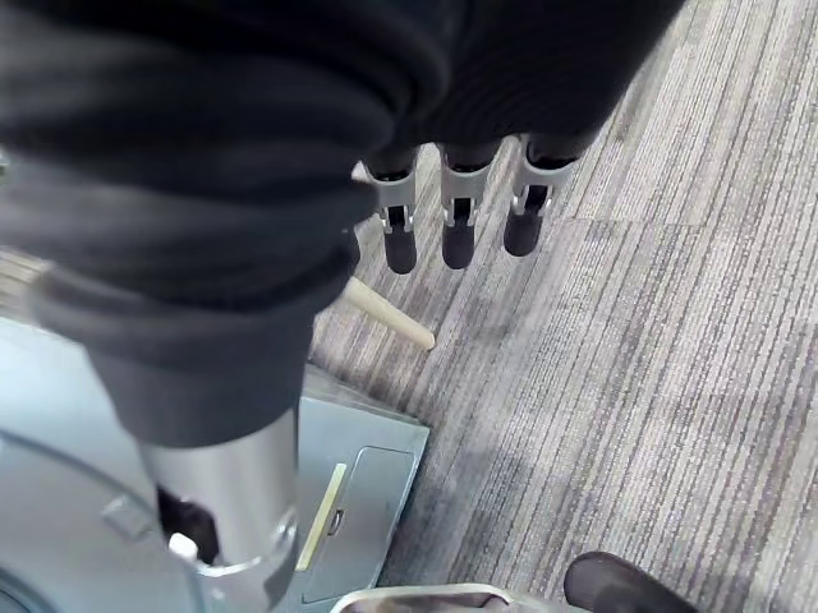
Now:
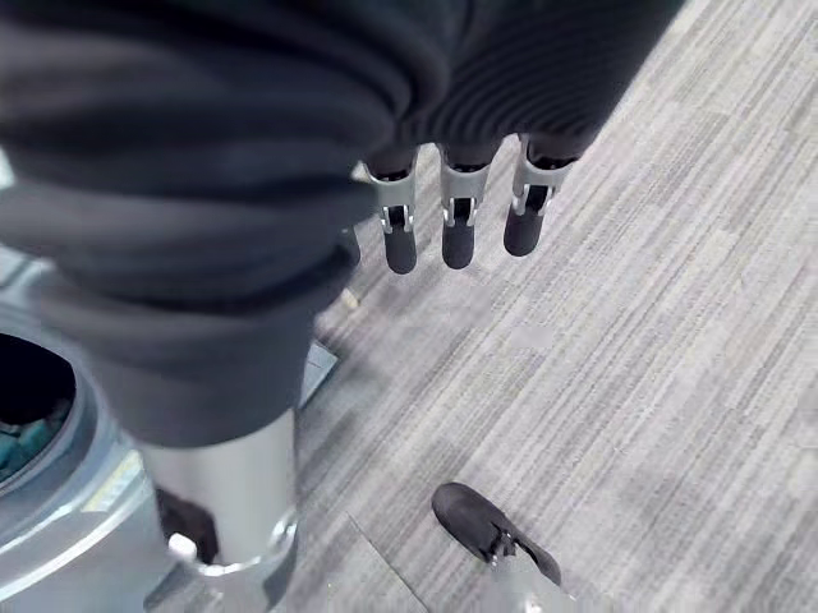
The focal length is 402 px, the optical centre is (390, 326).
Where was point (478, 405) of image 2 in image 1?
[716, 451]
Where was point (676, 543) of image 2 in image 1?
out of view
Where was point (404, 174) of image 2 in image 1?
on the gripper
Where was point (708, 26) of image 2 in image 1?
out of view
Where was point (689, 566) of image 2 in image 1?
out of view
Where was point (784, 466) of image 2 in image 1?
out of view
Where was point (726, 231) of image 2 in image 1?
out of view
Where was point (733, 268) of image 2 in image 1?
out of view
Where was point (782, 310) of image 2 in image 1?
out of view
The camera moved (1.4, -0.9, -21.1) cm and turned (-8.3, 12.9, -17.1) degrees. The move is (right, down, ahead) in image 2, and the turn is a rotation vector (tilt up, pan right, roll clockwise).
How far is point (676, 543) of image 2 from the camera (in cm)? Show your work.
Same point in image 1: out of view, so can't triangulate
Depth ≈ 47.5 cm
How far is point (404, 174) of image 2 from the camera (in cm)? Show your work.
Same point in image 1: it moves with the camera, so can't triangulate
Depth ≈ 11.8 cm
